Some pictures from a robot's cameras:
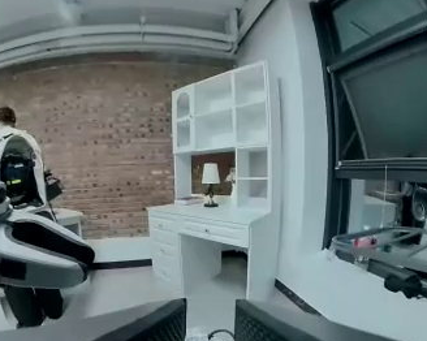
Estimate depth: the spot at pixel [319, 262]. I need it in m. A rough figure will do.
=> Measured from the camera, the spot at pixel [319, 262] is 1.3 m away.
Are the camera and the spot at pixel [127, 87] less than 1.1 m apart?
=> no
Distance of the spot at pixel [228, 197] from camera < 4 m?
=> yes
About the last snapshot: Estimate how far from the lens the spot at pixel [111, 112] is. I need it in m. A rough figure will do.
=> The spot at pixel [111, 112] lies at roughly 2.0 m from the camera.
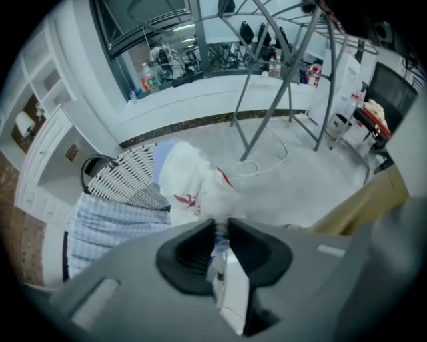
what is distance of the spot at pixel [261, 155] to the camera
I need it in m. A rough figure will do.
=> In camera coordinates, the spot at pixel [261, 155] has a depth of 0.7 m.
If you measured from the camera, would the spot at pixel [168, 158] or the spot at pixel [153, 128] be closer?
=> Comparing the spot at pixel [168, 158] with the spot at pixel [153, 128], the nearer to the camera is the spot at pixel [168, 158].
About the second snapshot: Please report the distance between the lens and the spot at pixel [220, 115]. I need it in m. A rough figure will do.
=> The distance between the camera and the spot at pixel [220, 115] comes out to 0.9 m.
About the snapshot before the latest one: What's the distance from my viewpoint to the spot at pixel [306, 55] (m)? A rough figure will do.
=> From where the picture was taken, the spot at pixel [306, 55] is about 1.4 m away.
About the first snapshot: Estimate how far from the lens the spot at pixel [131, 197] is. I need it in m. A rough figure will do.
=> The photo places the spot at pixel [131, 197] at a depth of 2.0 m.
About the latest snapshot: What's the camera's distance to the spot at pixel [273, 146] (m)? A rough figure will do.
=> The distance between the lens and the spot at pixel [273, 146] is 0.7 m.
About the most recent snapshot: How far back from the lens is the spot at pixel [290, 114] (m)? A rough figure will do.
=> The spot at pixel [290, 114] lies at roughly 0.8 m from the camera.
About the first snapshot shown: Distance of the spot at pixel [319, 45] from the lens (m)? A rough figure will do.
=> The spot at pixel [319, 45] sits 1.4 m from the camera.
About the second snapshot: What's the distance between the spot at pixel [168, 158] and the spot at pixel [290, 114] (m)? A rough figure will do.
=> Measured point to point, the spot at pixel [168, 158] and the spot at pixel [290, 114] are 1.1 m apart.
